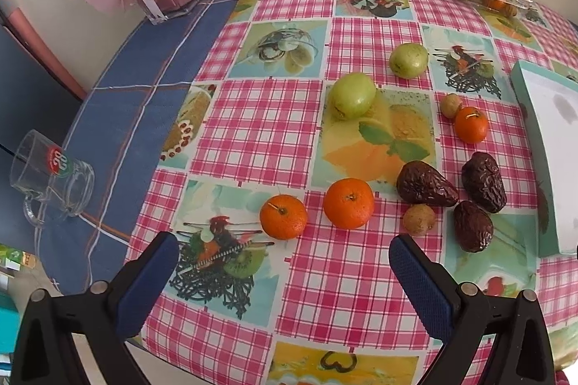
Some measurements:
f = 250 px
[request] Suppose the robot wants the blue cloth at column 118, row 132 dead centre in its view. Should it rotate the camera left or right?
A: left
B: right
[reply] A
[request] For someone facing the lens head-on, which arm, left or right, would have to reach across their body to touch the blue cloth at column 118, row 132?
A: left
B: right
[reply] A
